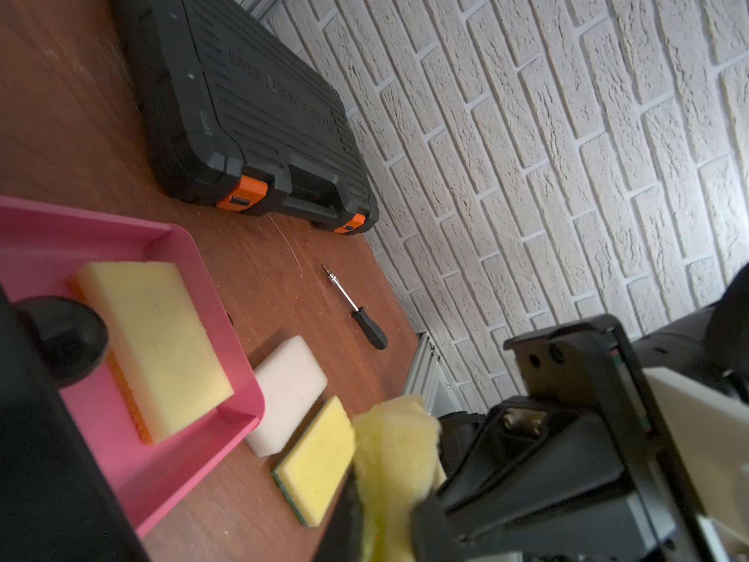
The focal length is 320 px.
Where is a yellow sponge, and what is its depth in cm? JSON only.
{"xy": [309, 473], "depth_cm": 33.0}
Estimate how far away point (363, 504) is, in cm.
7.5
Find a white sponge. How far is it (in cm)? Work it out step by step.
Pixel: (290, 375)
Opposite edges: (246, 441), (309, 350)
Size in the image = √((309 - 246)² + (441 - 350)²) = 111 px
True size ≈ 11.2 cm
Depth = focal length · true size / size in the image = 320 · 11.2 / 111 = 32.3 cm
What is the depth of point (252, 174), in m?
0.34
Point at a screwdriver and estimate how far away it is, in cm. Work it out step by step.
Pixel: (374, 334)
Opposite edges: (325, 265), (385, 348)
Size in the image = √((385 - 325)² + (348 - 265)²) = 102 px
True size ≈ 17.2 cm
Depth = focal length · true size / size in the image = 320 · 17.2 / 102 = 54.0 cm
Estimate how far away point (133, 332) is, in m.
0.21
